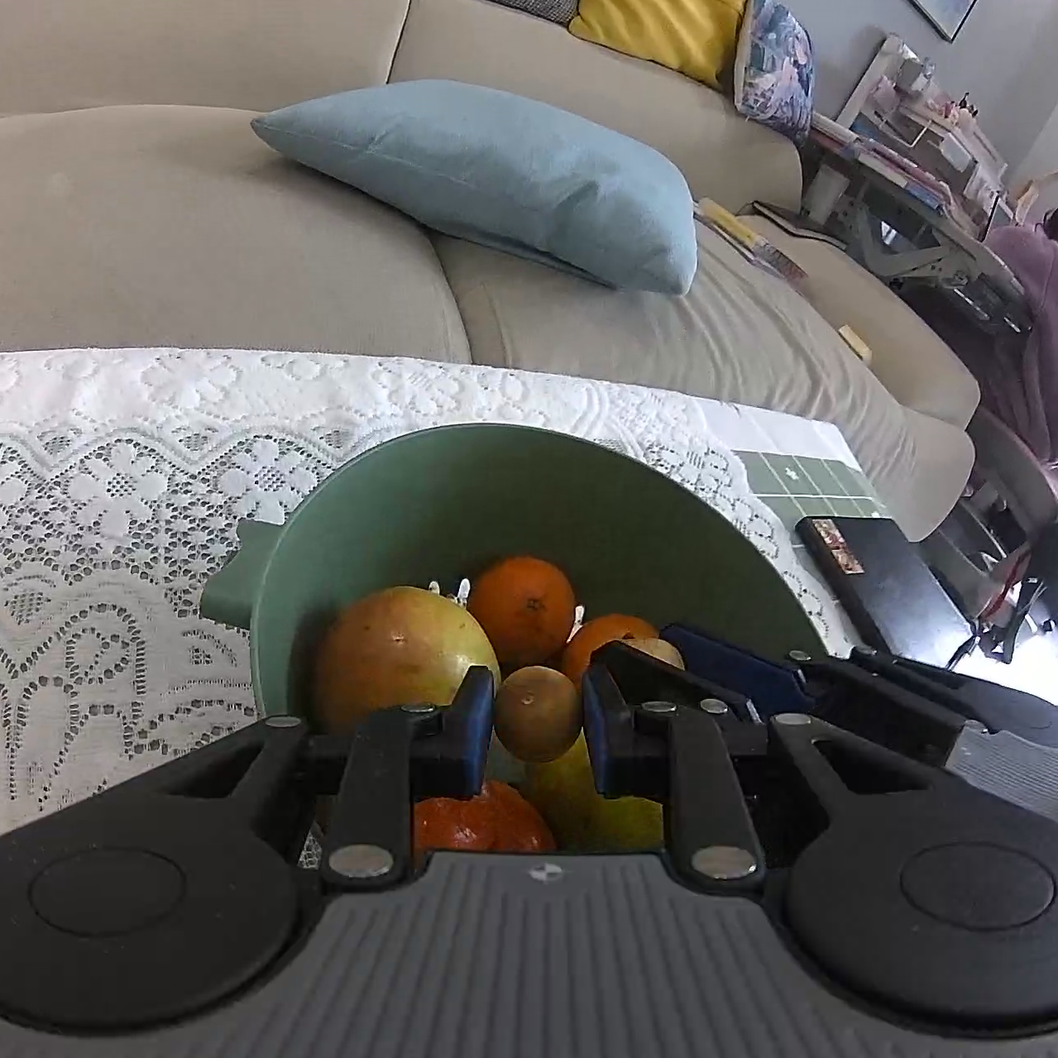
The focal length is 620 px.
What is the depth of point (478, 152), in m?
0.485
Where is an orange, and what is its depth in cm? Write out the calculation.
Position in the image: (524, 604)
Edges: (498, 562), (554, 654)
Span in pixels = √((554 − 498)² + (654 − 562)²) = 108 px
Real span ≈ 4.3 cm
Depth = focal length × real span ÷ span in pixels = 620 × 4.3 ÷ 108 = 24.7 cm
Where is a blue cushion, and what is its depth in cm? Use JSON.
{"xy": [515, 174], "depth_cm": 49.2}
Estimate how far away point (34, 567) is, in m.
0.192
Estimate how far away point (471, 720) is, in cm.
11.7
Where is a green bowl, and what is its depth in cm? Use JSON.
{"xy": [438, 503], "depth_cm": 23.0}
